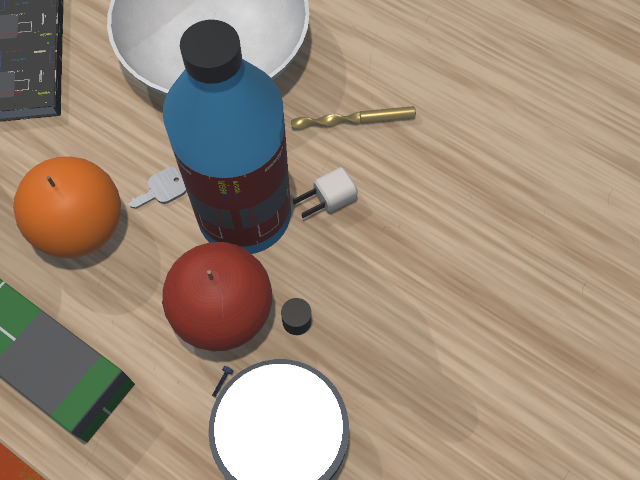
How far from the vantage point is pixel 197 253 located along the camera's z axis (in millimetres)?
473

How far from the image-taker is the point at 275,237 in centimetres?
53.3

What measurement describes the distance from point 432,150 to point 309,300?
15.2cm

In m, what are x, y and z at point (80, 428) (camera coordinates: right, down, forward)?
(-0.145, 0.114, 0.459)

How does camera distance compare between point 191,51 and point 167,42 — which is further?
point 167,42

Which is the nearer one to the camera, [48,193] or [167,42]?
[48,193]

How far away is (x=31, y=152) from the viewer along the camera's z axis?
0.571 metres

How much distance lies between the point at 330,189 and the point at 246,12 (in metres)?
0.185

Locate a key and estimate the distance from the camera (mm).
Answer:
[162, 188], 555 mm

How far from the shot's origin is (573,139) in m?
0.576

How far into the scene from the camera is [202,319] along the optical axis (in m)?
0.457

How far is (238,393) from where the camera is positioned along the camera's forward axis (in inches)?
18.16

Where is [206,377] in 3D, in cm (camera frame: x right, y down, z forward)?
(-7.5, 9.1, 50.1)

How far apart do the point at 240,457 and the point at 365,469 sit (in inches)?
3.28

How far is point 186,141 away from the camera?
41.5 centimetres

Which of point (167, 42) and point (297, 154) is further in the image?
point (167, 42)

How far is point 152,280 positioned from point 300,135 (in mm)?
157

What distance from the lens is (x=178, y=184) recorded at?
0.556 metres
